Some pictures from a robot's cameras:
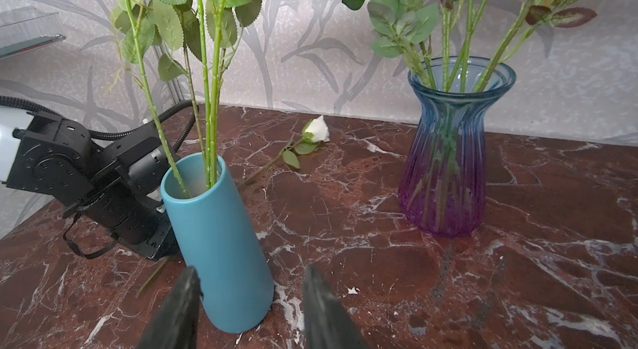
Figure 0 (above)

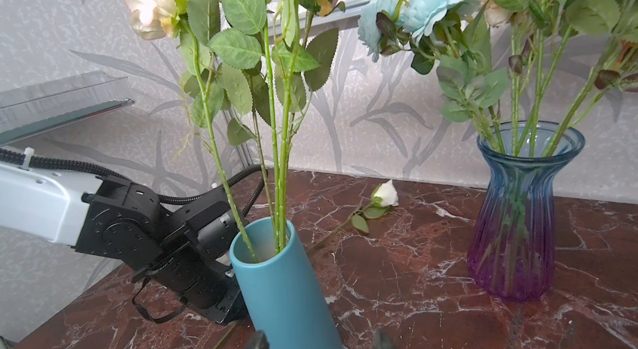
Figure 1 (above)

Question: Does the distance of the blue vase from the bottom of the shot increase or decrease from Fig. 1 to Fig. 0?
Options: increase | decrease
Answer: increase

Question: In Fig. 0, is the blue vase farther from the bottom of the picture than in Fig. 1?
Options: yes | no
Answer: yes

